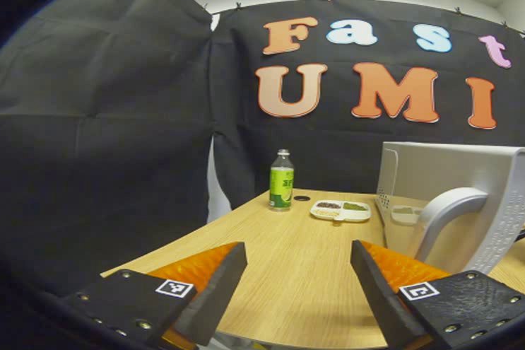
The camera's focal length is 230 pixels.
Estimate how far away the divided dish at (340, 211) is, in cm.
63.4
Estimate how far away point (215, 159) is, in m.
1.09
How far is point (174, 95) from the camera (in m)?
0.86
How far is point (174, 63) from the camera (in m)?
0.85
